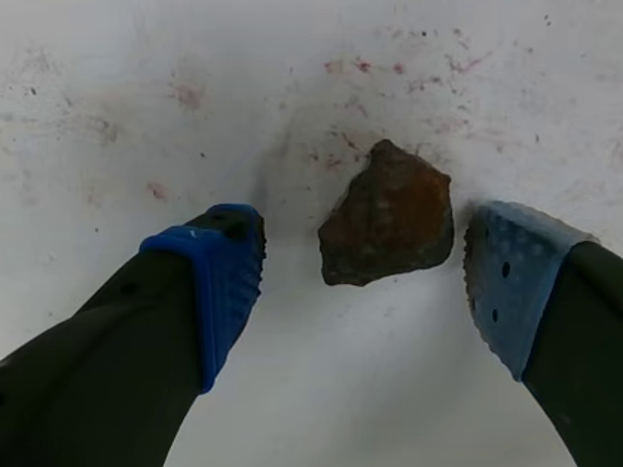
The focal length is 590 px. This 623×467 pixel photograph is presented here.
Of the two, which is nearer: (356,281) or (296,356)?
(356,281)

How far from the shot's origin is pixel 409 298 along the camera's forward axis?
0.129m

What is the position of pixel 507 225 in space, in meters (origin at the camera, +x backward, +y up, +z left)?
(-0.113, 0.002, -0.038)

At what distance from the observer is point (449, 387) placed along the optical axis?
14.2 cm

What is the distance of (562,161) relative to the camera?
0.364 feet

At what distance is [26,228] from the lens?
0.124m

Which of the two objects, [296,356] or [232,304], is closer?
[232,304]

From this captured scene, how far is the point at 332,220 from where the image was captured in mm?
110

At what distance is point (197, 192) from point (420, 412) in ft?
0.257

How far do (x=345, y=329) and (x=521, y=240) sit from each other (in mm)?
45

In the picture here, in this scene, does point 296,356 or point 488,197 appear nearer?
point 488,197

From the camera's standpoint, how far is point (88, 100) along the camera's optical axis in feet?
0.359

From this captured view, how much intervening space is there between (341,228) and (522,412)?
7.5 cm

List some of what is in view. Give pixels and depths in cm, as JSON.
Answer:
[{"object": "brown rock", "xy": [385, 216], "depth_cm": 10.3}, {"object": "white paper sheet", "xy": [57, 142], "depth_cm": 11.4}]

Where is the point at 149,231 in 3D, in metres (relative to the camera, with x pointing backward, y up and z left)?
(-0.124, 0.000, 0.034)

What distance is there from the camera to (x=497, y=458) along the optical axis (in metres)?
0.153

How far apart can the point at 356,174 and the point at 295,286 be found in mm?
30

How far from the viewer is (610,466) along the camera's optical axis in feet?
0.309
